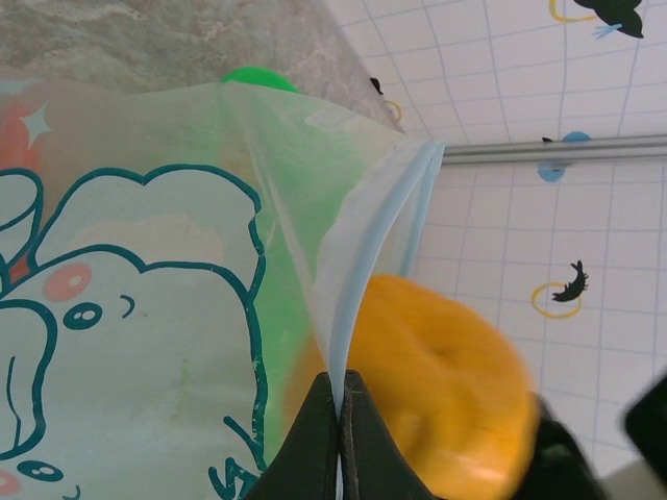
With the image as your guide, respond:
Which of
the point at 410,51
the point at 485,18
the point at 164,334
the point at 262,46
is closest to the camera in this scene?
the point at 164,334

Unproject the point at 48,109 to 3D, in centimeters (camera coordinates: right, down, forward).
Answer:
(-19.2, -9.6, 27.3)

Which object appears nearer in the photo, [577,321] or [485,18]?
[485,18]

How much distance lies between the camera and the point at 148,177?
0.300 metres

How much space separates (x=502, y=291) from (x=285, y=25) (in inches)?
23.56

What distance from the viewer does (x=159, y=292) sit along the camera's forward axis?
27.1 centimetres

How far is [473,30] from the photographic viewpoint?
1.884 feet

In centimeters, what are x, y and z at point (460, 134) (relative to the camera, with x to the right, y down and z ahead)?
(26.2, -24.0, 83.4)

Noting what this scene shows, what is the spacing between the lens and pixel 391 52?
0.649 metres

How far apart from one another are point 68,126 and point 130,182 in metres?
0.055

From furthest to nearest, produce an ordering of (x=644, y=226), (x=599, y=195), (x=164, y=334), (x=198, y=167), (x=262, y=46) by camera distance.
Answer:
(x=599, y=195)
(x=644, y=226)
(x=262, y=46)
(x=198, y=167)
(x=164, y=334)

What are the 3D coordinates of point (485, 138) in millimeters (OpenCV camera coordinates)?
(311, -232, 827)

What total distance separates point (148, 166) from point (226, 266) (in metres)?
0.101

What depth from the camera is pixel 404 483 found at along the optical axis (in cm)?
5.3

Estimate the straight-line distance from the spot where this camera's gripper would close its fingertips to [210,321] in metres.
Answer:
0.194

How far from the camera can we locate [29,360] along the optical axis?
23.4 centimetres

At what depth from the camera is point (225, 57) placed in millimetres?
405

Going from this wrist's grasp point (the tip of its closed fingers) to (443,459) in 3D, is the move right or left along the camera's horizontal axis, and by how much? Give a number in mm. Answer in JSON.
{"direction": "right", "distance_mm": 26}

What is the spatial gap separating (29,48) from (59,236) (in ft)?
0.407

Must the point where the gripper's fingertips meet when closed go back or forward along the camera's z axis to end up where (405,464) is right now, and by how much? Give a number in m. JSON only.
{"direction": "back", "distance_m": 0.038}

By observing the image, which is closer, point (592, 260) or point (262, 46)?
point (262, 46)

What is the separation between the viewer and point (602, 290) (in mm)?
708

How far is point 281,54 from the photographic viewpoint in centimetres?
47.9

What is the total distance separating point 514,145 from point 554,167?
89 millimetres

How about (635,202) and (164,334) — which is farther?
(635,202)

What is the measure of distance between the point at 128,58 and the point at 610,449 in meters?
0.826

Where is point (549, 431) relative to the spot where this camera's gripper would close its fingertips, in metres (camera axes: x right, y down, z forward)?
(0.086, 0.039, 0.067)
